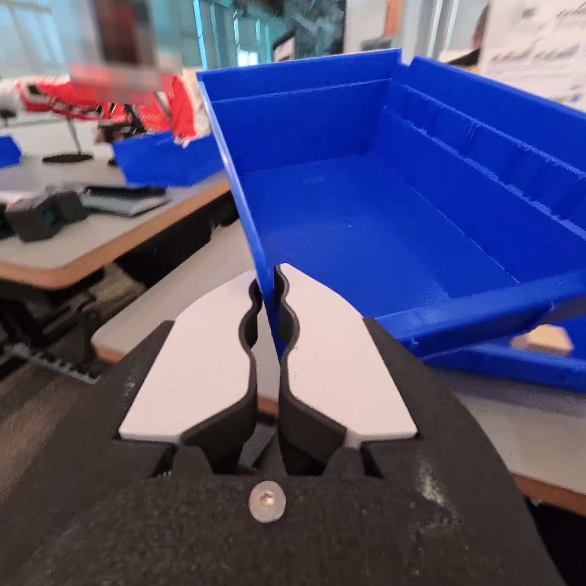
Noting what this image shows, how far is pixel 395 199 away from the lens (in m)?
0.31

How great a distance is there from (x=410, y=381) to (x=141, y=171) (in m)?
0.85

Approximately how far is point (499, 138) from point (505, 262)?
0.09 metres

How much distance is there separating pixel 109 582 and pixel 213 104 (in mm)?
341

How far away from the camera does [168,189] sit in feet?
2.39

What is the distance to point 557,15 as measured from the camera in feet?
1.81

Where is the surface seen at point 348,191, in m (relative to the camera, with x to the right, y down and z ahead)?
(0.057, -0.107, 0.321)

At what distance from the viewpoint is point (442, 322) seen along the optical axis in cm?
14.0

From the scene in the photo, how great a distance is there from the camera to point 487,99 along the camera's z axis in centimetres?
24.4

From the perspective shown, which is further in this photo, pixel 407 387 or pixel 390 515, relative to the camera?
pixel 407 387

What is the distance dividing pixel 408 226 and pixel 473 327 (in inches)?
6.17

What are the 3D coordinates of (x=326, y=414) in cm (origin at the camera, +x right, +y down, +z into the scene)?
(0.7, 2.7, 6.7)

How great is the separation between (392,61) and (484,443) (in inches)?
14.76

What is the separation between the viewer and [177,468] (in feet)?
0.18

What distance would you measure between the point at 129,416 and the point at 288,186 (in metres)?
0.30

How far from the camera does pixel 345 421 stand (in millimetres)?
66

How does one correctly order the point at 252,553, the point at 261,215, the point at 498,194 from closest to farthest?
1. the point at 252,553
2. the point at 498,194
3. the point at 261,215

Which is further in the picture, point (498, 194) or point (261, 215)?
point (261, 215)

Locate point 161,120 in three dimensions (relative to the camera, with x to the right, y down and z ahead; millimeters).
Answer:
(-420, -545, 919)

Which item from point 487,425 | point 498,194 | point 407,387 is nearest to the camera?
point 407,387

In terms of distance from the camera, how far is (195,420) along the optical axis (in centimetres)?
6.4

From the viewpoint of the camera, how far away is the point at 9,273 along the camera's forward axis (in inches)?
16.81
